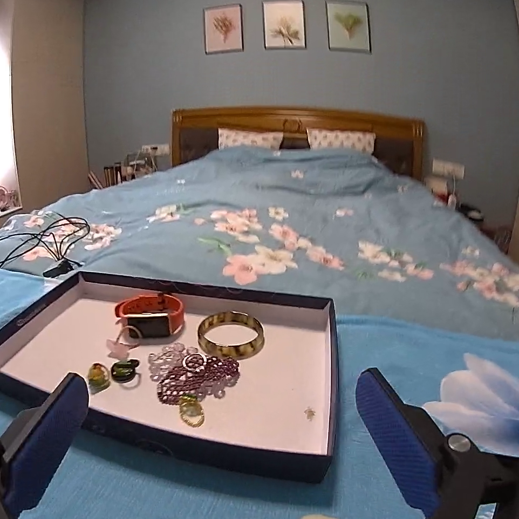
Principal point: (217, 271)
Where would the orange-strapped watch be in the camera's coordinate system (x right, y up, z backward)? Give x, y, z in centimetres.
(-6.2, -3.9, -30.8)
